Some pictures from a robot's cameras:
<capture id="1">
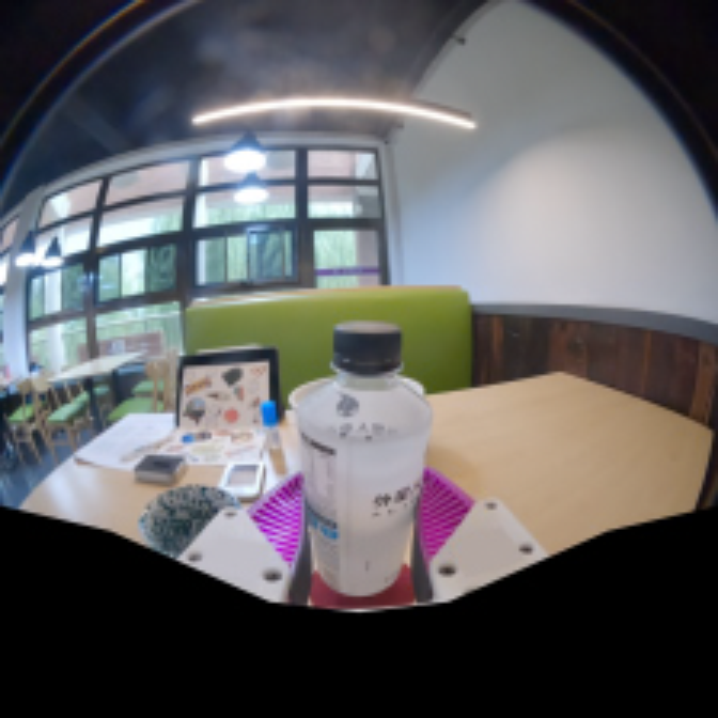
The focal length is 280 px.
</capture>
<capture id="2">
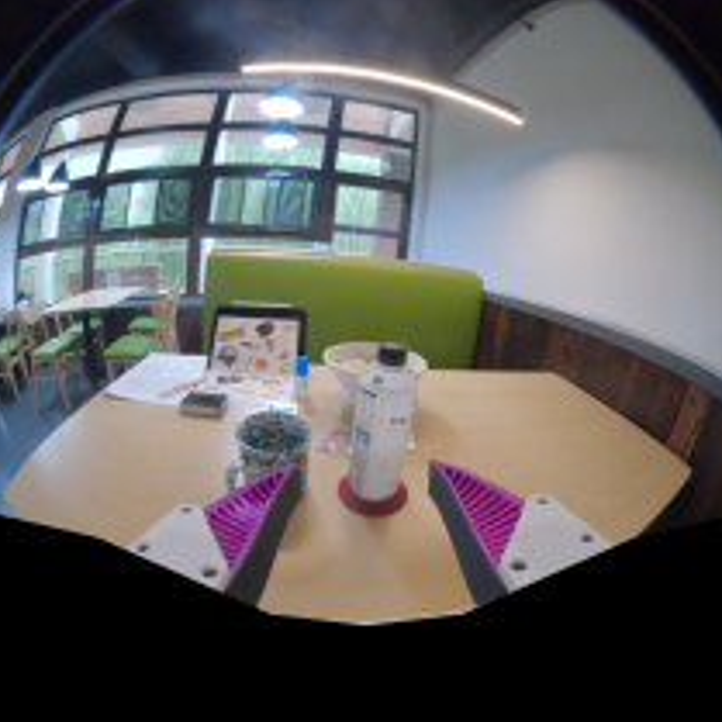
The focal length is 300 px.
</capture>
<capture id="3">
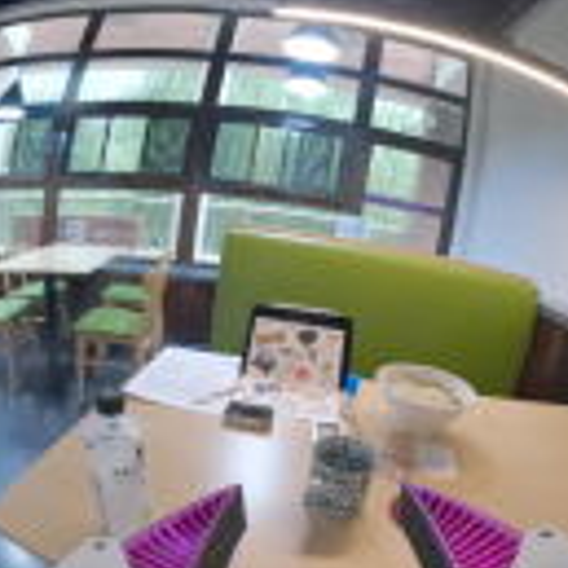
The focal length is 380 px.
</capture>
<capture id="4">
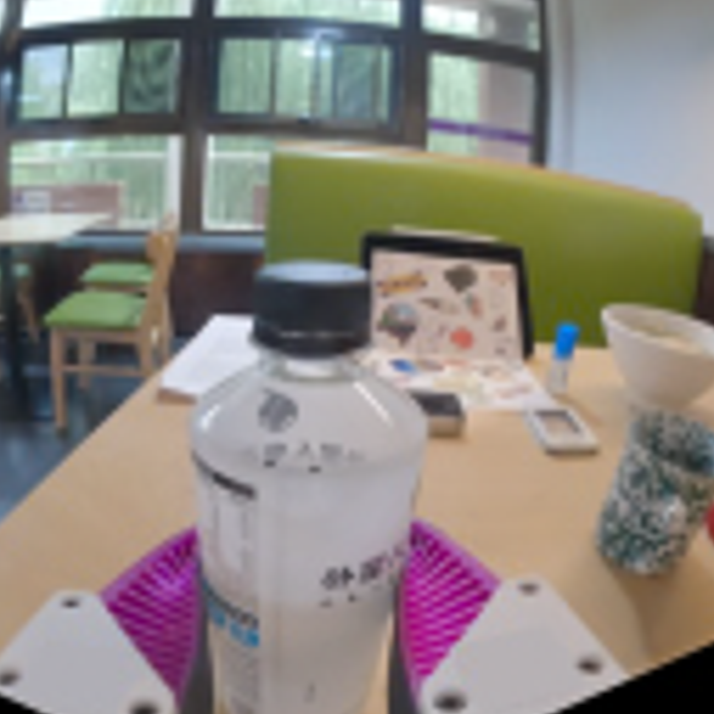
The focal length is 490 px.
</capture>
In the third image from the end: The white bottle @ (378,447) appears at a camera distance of 0.3 m.
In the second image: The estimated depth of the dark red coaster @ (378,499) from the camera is 0.3 m.
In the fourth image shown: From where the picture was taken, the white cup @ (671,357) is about 0.4 m away.
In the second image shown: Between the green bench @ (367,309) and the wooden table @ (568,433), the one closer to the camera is the wooden table.
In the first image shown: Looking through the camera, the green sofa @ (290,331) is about 1.1 m away.
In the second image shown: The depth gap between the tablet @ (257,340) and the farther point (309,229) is 2.2 m.
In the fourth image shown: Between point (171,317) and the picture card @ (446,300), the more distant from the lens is point (171,317).
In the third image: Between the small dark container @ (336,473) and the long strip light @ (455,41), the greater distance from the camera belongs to the long strip light.
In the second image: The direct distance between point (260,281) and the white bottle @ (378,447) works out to 1.1 m.
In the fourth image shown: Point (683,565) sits 0.3 m from the camera.
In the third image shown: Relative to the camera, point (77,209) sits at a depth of 3.1 m.
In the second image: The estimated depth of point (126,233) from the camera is 2.2 m.
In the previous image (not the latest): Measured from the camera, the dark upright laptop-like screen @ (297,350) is 0.9 m away.
